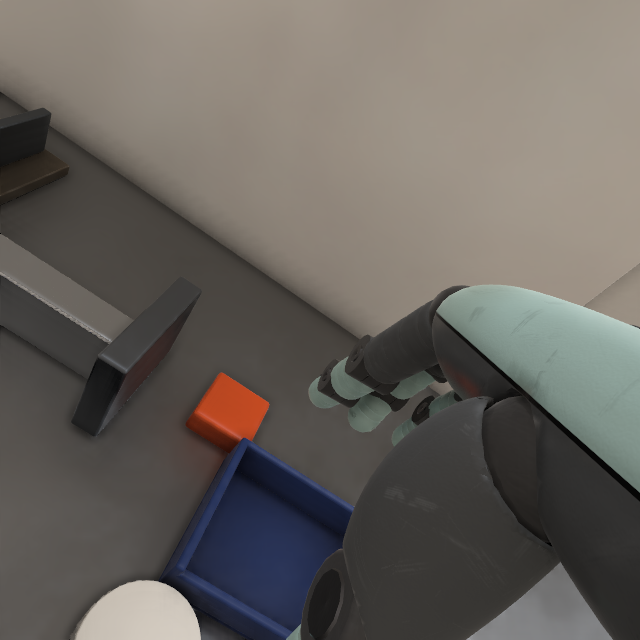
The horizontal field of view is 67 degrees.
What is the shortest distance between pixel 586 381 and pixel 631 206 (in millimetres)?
426

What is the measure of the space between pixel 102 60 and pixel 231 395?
346 millimetres

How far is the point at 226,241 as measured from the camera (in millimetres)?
537

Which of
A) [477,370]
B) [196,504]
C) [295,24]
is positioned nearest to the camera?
[477,370]

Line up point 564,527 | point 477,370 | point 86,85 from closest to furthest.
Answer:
point 564,527 < point 477,370 < point 86,85

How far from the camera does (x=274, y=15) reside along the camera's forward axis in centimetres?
40.1

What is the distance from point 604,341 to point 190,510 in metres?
0.320

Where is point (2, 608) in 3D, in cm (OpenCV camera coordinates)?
(-16.5, 15.0, 24.9)

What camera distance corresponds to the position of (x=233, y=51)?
425 millimetres

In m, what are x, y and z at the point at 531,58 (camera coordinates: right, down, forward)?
(0.163, -0.201, 0.371)

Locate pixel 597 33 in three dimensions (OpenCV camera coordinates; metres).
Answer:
(0.203, -0.210, 0.352)

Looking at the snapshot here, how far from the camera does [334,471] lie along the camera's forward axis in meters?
0.420

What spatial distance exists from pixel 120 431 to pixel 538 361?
0.328 metres

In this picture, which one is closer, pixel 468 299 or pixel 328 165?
pixel 468 299

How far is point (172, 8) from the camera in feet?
1.374

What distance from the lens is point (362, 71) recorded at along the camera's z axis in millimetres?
407

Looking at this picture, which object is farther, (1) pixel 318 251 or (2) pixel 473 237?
(1) pixel 318 251

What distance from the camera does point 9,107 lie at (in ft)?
1.645

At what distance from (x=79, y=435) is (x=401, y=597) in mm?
307

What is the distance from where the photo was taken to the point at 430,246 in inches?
18.76

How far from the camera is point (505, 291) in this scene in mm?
104

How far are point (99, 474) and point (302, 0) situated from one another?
0.390 metres

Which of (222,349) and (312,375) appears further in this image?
(312,375)
